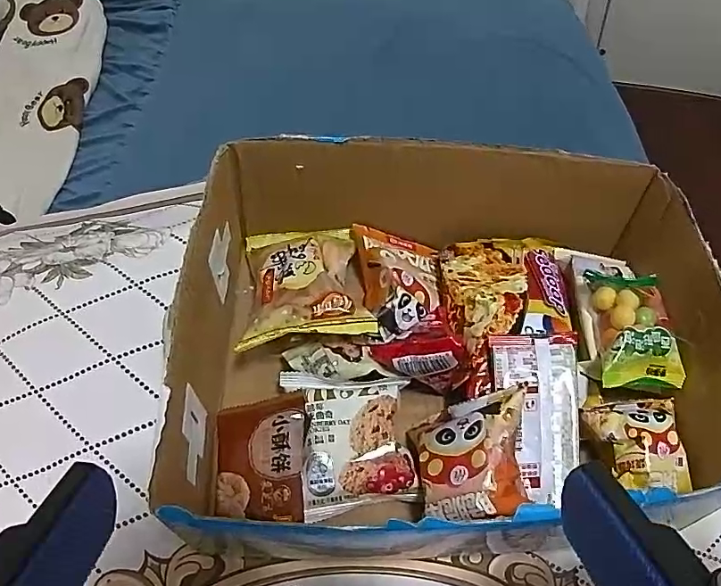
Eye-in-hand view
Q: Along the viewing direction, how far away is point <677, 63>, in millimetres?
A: 1760
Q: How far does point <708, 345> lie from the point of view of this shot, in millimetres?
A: 320
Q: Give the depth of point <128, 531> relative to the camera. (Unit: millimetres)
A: 290
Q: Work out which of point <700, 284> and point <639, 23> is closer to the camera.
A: point <700, 284>
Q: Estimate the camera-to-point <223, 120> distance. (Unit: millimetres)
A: 1037
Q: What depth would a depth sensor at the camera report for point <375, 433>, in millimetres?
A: 313
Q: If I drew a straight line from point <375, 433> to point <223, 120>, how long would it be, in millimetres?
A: 887
